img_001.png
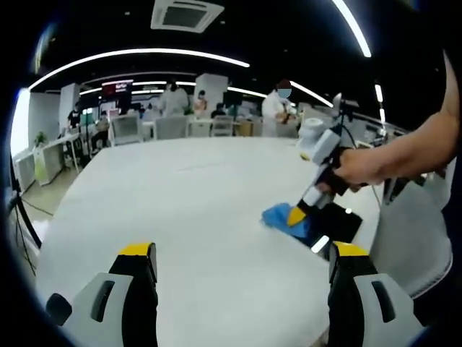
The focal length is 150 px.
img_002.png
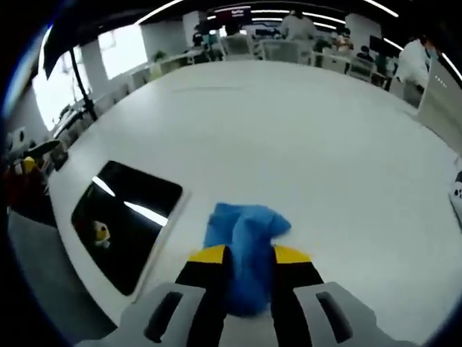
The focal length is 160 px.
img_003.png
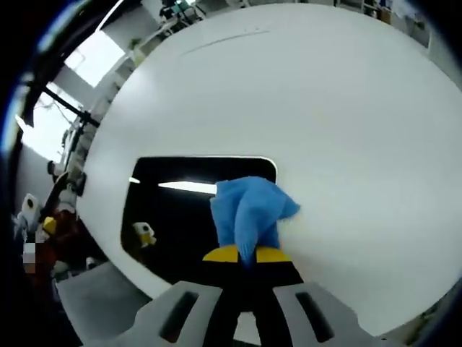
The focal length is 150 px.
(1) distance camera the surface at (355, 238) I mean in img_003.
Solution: 10.1 cm
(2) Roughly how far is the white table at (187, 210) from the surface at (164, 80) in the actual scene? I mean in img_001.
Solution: 535.4 cm
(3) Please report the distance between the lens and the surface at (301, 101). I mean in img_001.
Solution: 485.9 cm
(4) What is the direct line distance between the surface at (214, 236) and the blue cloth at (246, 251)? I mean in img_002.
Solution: 4.7 cm
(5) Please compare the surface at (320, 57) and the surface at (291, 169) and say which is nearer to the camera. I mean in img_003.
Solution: the surface at (291, 169)
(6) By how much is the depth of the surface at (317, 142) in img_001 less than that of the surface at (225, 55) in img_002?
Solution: 147.3 cm
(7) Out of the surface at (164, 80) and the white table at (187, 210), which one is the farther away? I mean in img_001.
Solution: the surface at (164, 80)
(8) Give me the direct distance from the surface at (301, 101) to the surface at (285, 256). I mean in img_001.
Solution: 588.7 cm
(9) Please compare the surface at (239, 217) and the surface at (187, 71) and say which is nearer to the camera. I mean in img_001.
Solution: the surface at (239, 217)
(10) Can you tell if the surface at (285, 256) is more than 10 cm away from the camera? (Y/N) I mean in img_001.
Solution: Y
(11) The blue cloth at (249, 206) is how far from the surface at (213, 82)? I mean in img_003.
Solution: 21.9 cm
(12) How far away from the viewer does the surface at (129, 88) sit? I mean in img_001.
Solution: 187.1 cm
